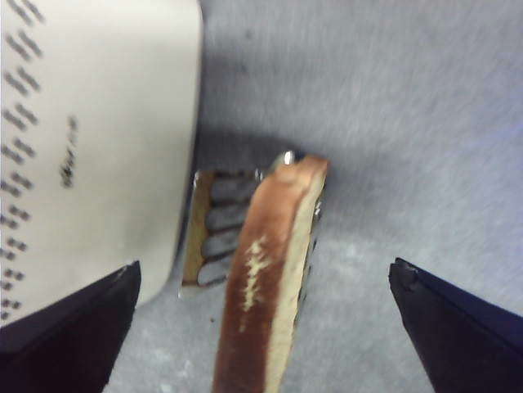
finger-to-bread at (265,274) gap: 0.7 centimetres
